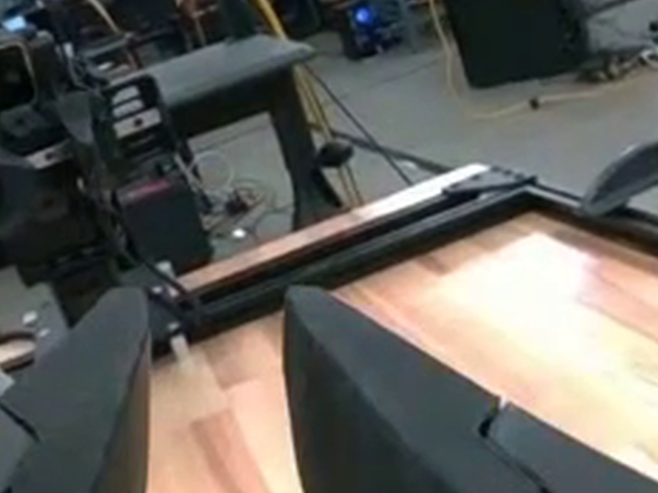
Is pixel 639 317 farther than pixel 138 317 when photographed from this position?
Yes

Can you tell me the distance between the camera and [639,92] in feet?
13.607

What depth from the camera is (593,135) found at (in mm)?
3776

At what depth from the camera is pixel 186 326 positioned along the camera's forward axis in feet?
2.387

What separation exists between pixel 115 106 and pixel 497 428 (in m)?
0.522

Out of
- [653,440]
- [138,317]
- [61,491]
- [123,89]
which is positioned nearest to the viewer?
[61,491]

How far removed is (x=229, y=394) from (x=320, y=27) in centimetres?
515.3

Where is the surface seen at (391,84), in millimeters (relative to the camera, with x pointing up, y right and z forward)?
(930, 329, 5349)

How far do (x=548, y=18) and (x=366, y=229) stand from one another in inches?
160.82

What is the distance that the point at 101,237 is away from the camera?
0.695 m

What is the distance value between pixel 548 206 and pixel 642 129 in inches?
121.78

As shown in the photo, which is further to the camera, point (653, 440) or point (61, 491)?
point (653, 440)

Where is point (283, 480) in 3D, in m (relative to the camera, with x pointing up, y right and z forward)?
(-0.126, -0.028, 0.519)

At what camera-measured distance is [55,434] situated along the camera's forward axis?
0.066 m

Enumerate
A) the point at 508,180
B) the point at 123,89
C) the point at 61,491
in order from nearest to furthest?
the point at 61,491, the point at 123,89, the point at 508,180

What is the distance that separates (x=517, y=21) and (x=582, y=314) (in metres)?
4.304

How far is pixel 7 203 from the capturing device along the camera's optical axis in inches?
19.82

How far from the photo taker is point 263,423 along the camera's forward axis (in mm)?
587

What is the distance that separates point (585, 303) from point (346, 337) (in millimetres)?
546

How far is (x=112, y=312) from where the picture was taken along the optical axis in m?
0.093

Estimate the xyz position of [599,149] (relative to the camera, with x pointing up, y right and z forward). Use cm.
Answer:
(36.5, 95.8, 360.2)

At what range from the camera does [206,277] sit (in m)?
0.853

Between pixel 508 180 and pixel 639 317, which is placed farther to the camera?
pixel 508 180
